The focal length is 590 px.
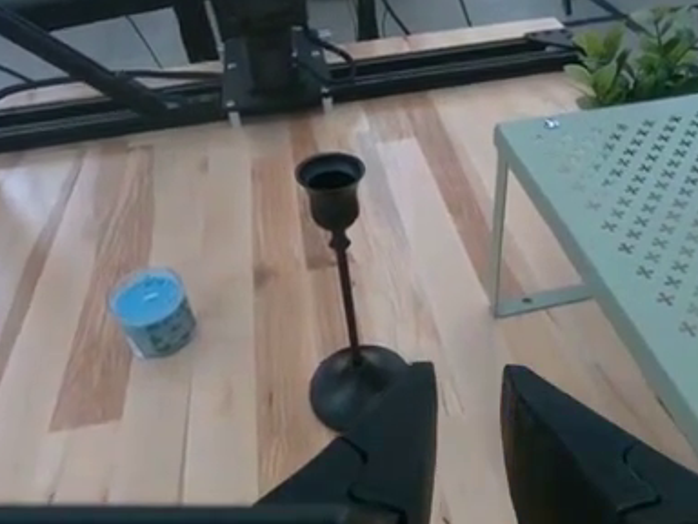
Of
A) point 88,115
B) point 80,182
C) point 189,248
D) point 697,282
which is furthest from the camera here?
point 88,115

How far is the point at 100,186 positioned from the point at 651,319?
54.7cm

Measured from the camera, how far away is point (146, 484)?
0.36 m

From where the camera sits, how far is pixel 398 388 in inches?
3.61

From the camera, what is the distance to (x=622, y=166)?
286 mm

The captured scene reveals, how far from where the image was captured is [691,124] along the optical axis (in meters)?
0.31

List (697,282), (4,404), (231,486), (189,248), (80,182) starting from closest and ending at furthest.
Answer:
(697,282)
(231,486)
(4,404)
(189,248)
(80,182)

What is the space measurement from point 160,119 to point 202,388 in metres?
0.39

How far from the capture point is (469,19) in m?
3.02

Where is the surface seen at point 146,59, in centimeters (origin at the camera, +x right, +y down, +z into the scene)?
(-32.3, -32.6, 100.8)

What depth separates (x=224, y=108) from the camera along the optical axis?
678mm

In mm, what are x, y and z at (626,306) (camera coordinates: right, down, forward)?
(106, 17, 216)

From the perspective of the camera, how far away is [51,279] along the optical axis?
51.3cm

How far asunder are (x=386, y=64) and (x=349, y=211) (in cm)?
50.1

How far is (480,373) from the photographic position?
0.39m

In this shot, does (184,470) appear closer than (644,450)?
No

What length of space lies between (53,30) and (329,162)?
0.82 m

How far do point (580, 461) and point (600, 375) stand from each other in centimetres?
34.2

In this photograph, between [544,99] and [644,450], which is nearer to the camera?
[644,450]

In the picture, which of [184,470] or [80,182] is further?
[80,182]

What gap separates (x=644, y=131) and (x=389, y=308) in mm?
214

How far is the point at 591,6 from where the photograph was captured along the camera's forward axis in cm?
304.2

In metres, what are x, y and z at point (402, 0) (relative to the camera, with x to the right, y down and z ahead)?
(0.304, -1.433, 3.299)
